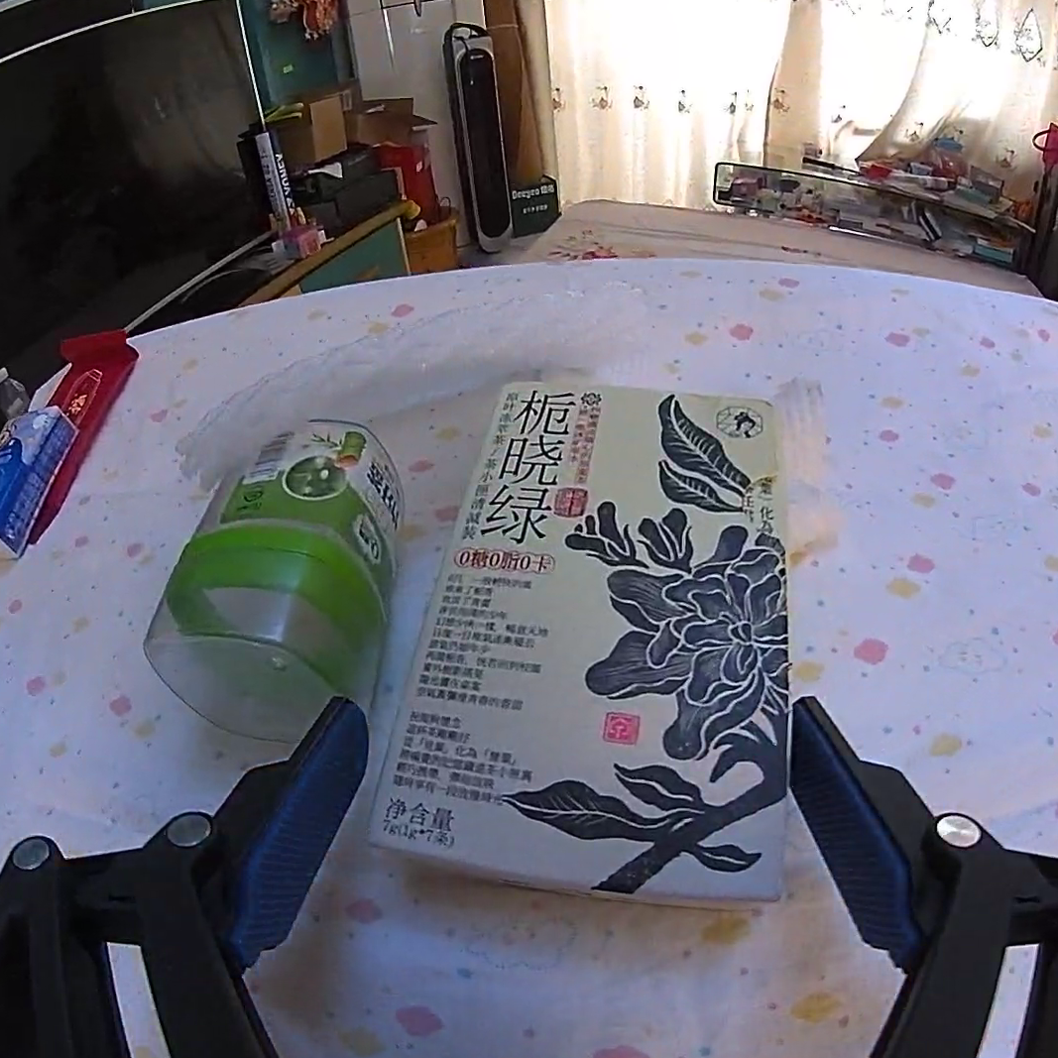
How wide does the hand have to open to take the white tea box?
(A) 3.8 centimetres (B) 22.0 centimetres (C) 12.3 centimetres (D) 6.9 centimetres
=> D
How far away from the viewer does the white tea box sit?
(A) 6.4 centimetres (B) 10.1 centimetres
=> B
